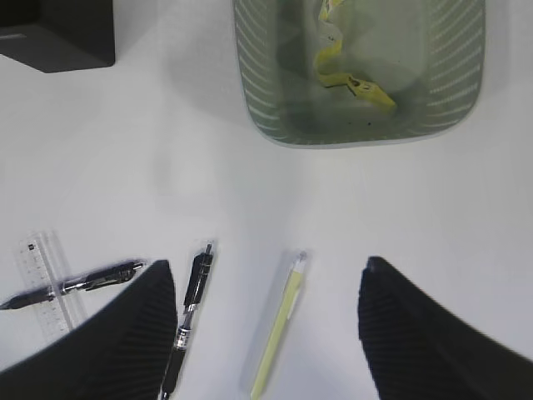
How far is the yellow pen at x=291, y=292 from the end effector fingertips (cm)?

Measured at the fingertips, my distance to the yellow pen at x=291, y=292 is 22.8 centimetres.

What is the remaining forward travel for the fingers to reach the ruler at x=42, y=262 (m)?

Along the gripper's pointing direction, the ruler at x=42, y=262 lies ahead of the fingertips by 0.230 metres.

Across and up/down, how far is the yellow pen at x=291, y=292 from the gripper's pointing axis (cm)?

In the tool frame, pointing the fingers straight at the yellow pen at x=291, y=292 calls for a shift of 2.6 centimetres right and 14.8 centimetres down.

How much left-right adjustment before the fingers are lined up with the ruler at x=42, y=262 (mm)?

Lining my fingers up with the ruler at x=42, y=262 takes a sideways move of 206 millimetres left.

